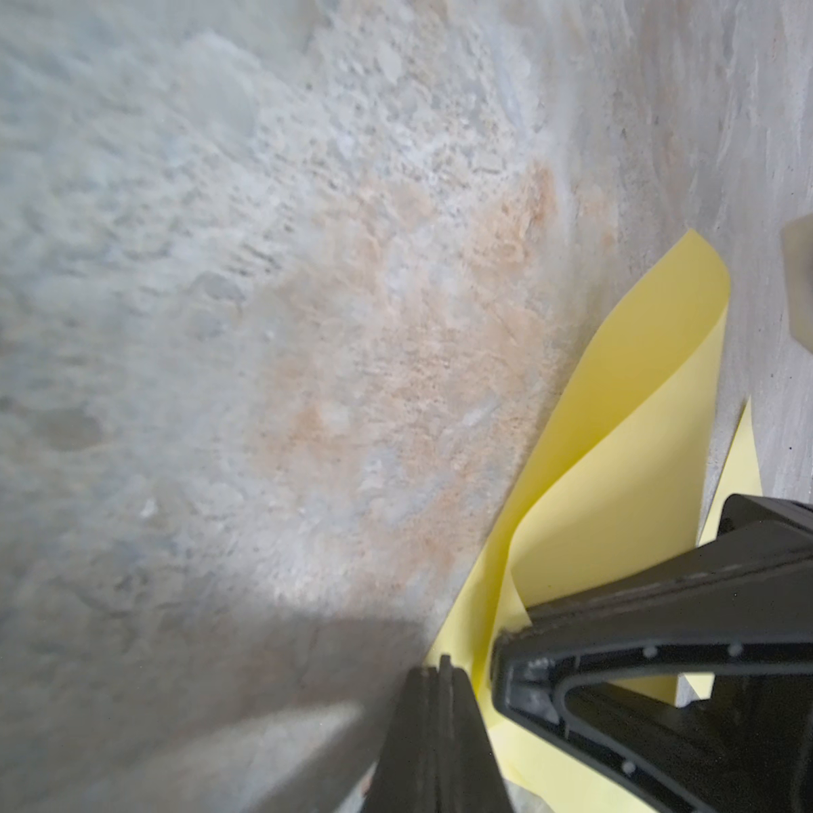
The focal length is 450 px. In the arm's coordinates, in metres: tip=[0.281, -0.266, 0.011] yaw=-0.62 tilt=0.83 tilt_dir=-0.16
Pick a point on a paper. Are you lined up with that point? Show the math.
Paper: at (602, 506)
Spot straight below the gripper: (443, 679)
Gap right in the image: about 0.047 m
Gap up in the image: about 0.026 m
Image right, in the arm's axes = (cos(yaw), sin(yaw)) = (cos(-0.62), sin(-0.62)) = (0.814, -0.581)
Image up, in the arm's axes = (-sin(yaw), cos(yaw)) = (0.581, 0.814)
Move = gap right * image right + gap up * image up = 0.047 * (0.814, -0.581) + 0.026 * (0.581, 0.814) = (0.053, -0.006) m
New position = tip + move = (0.281, -0.266) + (0.053, -0.006) = (0.334, -0.272) m
Length of the move = sqrt(0.053^2 + (-0.006)^2) = 0.053 m
Lined up (within 0.02 m)? 0.053 >= 0.02, so no
